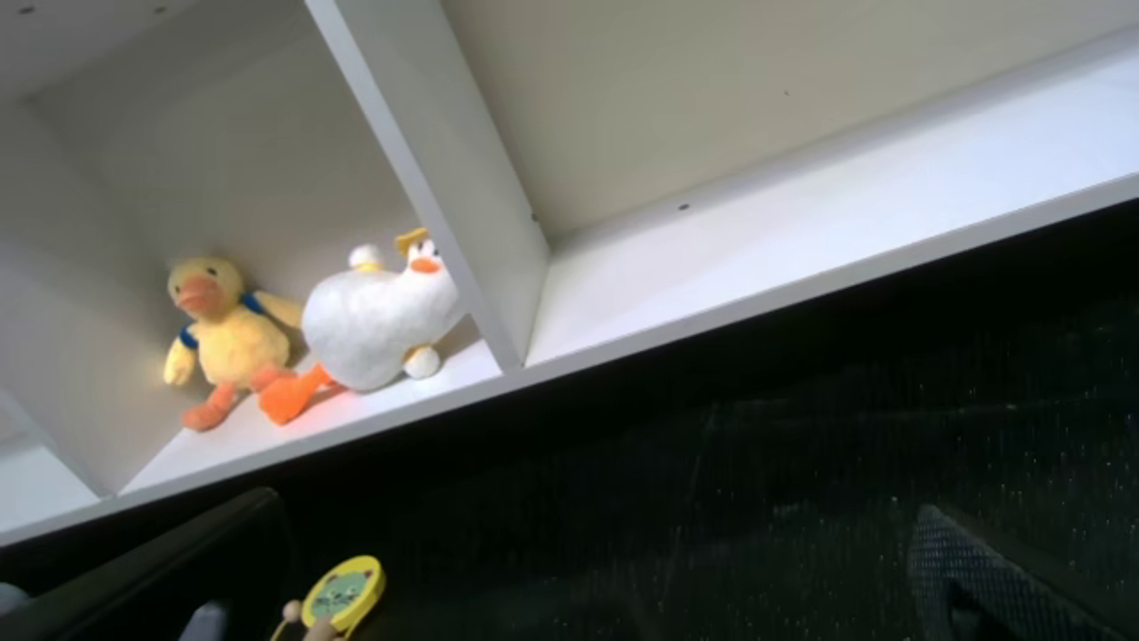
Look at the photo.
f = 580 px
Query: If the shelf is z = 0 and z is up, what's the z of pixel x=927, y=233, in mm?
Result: 0mm.
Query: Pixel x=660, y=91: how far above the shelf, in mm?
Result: 80mm.
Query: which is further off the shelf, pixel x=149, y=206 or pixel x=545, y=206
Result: Pixel x=149, y=206.
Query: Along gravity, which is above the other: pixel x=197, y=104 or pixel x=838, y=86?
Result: Pixel x=197, y=104.
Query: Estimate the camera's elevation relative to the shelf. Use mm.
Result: 148mm.
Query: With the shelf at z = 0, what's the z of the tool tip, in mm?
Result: 81mm.
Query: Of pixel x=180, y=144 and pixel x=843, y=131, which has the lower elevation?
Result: Pixel x=843, y=131.
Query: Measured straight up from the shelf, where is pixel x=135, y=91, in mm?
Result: 228mm.
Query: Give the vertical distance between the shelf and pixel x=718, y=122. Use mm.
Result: 42mm.
